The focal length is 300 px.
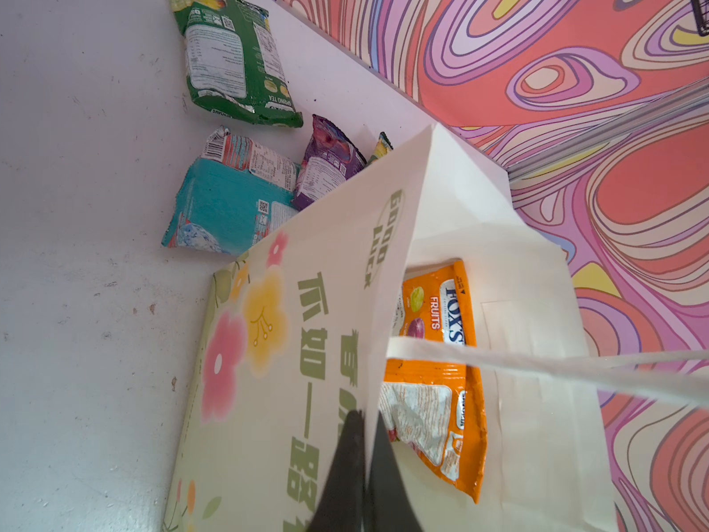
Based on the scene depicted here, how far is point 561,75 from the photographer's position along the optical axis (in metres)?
0.595

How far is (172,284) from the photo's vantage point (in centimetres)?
27.2

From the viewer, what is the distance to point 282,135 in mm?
378

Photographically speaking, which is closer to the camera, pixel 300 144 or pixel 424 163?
pixel 424 163

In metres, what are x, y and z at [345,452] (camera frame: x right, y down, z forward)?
(-0.002, 0.044, 0.075)

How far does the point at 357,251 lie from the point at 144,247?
0.794ft

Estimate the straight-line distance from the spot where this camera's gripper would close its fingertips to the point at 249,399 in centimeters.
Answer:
8.2

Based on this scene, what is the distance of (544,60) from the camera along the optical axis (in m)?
0.565

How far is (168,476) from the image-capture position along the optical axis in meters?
0.245

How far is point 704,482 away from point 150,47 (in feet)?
3.506

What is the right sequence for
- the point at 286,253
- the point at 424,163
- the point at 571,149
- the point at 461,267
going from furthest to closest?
the point at 571,149 > the point at 461,267 > the point at 286,253 > the point at 424,163

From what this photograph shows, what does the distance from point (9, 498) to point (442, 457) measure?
28.1 cm

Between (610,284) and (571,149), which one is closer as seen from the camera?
(610,284)

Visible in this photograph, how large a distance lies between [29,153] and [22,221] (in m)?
0.052

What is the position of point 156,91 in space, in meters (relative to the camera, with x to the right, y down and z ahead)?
(-0.197, -0.162, 0.293)

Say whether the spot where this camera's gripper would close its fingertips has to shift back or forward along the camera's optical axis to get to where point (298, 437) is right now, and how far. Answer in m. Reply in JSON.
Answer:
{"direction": "forward", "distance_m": 0.018}

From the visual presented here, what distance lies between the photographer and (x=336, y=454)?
7.6 cm

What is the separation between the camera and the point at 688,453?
571mm

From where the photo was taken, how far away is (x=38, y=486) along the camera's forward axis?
0.664ft

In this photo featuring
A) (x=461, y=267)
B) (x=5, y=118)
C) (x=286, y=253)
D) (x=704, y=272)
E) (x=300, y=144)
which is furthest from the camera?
(x=704, y=272)

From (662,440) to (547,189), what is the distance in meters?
0.580

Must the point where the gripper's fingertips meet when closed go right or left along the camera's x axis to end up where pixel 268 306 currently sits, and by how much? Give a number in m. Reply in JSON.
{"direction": "left", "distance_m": 0.048}

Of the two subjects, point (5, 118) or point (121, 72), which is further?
point (121, 72)

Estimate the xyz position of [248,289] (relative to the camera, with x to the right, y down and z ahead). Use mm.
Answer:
(-69, 14, 193)

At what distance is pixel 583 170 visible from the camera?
29.95 inches

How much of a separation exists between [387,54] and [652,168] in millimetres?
639

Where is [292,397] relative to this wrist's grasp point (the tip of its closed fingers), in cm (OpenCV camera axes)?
(-2.6, 0.2, 2.8)
